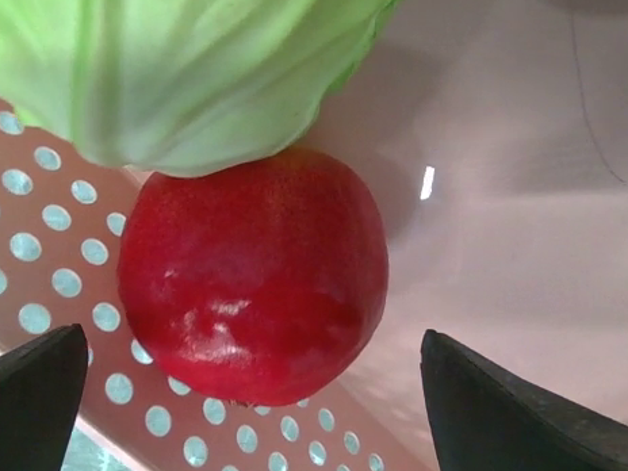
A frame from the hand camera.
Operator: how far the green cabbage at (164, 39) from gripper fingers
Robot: roughly 81 millimetres
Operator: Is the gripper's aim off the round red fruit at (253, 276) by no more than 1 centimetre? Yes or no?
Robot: no
